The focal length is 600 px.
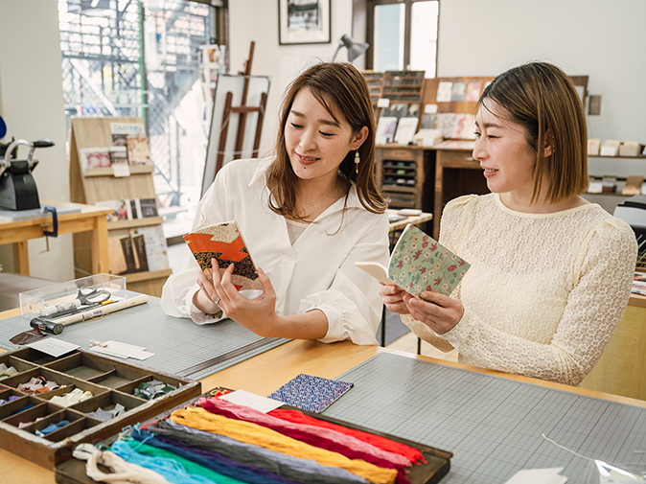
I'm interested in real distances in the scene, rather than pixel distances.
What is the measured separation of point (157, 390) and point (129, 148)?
3324mm

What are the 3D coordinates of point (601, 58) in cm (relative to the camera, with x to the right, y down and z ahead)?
(229, -150, 491)

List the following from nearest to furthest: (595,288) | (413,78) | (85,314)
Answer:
(595,288) < (85,314) < (413,78)

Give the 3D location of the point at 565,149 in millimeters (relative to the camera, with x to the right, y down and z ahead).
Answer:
(563, -213, 1383)

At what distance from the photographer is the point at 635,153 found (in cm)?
446

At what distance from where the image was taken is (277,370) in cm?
130

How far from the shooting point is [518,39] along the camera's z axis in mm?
5223

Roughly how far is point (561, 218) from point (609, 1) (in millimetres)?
4243

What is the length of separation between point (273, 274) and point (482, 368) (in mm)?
634

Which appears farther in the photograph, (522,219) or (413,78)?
(413,78)

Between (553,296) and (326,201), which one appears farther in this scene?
(326,201)

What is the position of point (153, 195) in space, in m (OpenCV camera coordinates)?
(-1.20, -0.33, 4.23)

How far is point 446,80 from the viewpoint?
5453 millimetres

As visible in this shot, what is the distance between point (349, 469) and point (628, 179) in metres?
4.22

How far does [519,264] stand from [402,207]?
13.3 ft

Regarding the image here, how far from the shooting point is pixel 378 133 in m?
5.65

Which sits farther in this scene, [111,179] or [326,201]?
[111,179]

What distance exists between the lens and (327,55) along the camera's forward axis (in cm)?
616

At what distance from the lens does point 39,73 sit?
3.87 m

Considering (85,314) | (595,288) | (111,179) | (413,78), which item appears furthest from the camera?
(413,78)

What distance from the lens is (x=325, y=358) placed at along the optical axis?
1.37 meters

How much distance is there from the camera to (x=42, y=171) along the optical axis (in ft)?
12.9

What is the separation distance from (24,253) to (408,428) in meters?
3.20
